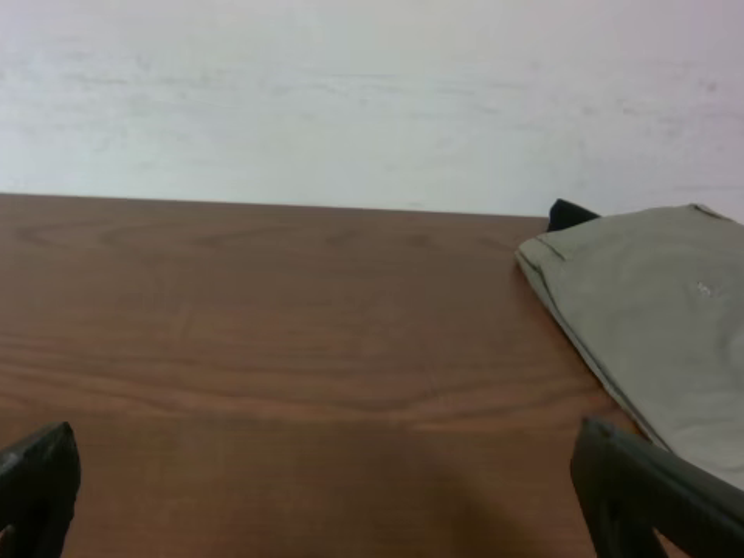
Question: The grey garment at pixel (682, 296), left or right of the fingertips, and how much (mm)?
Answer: Right by 283 mm.

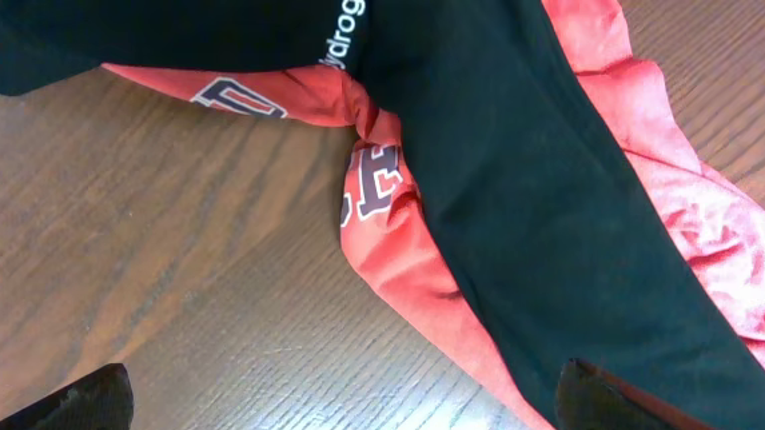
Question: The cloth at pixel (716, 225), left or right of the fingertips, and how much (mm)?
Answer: Right by 218 mm.

